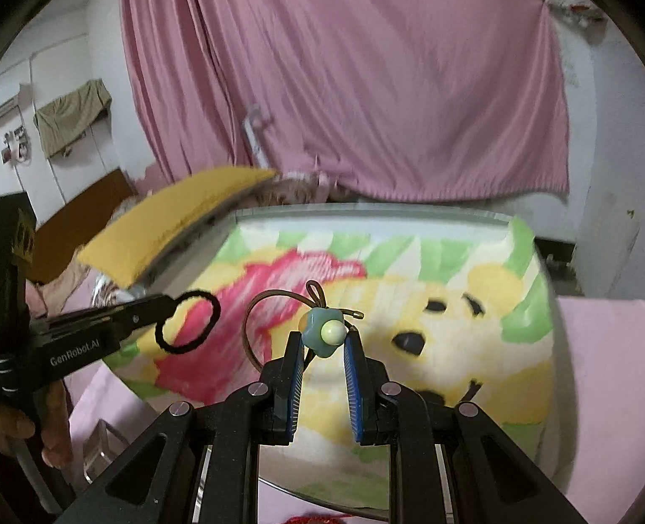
the spot at (413, 263) distance from viewpoint - 22.9 cm
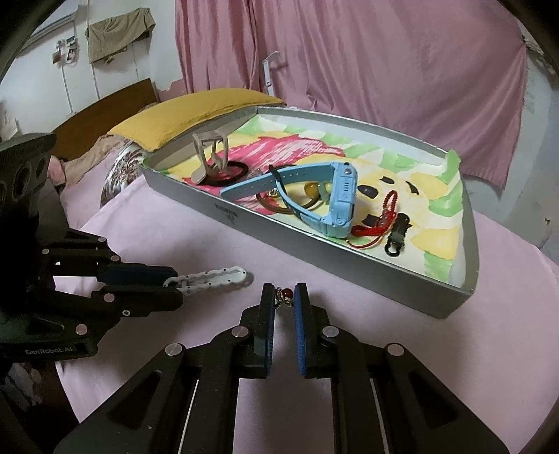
the spot at (389, 249) distance from viewpoint - 15.3 cm
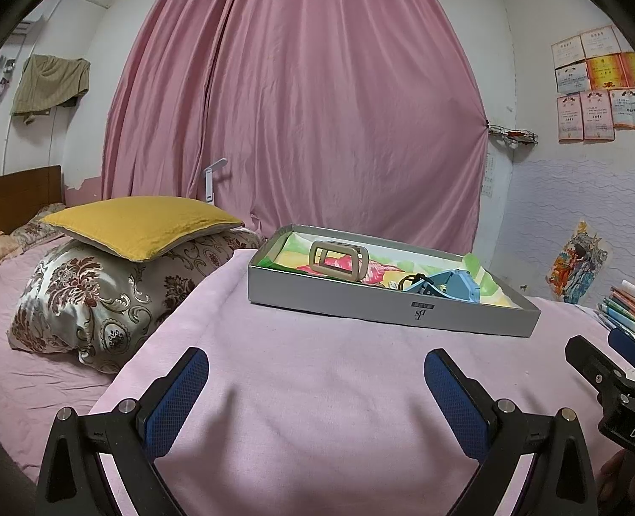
the spot at (243, 205) distance from viewpoint - 141.9 cm
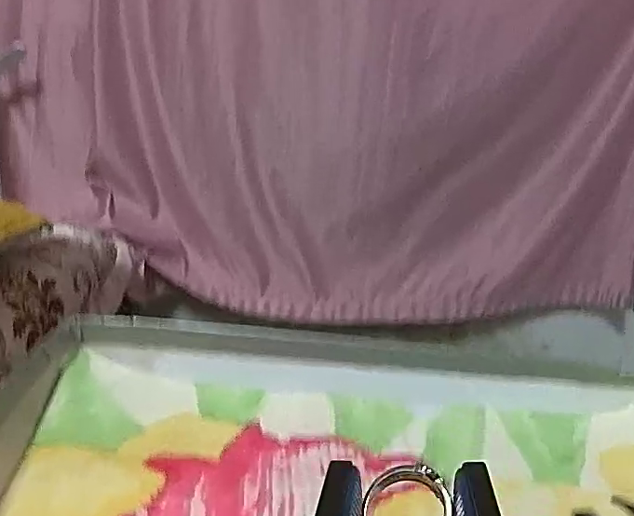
the spot at (560, 260) distance from viewpoint - 128.8 cm
